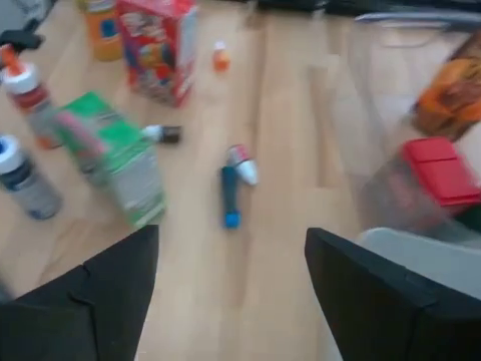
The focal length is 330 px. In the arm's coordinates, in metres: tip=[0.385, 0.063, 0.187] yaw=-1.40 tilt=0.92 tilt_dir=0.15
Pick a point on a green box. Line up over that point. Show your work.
Green box: at (115, 159)
Where the gripper would land: (212, 328)
Gap right in the image ≈ -0.070 m
Gap up in the image ≈ 0.087 m
Image right, in the arm's axes = (cos(yaw), sin(yaw)) = (cos(-1.40), sin(-1.40)) = (0.170, -0.985)
Image up, in the arm's axes = (-sin(yaw), cos(yaw)) = (0.985, 0.170)
Move = gap right * image right + gap up * image up = -0.070 * (0.170, -0.985) + 0.087 * (0.985, 0.170) = (0.074, 0.084) m
New position = tip + move = (0.385, 0.063) + (0.074, 0.084) = (0.459, 0.147) m
Distance to move = sqrt(0.074^2 + 0.084^2) = 0.112 m
Lined up before moving (within 0.02 m)? 0.112 >= 0.02, so no
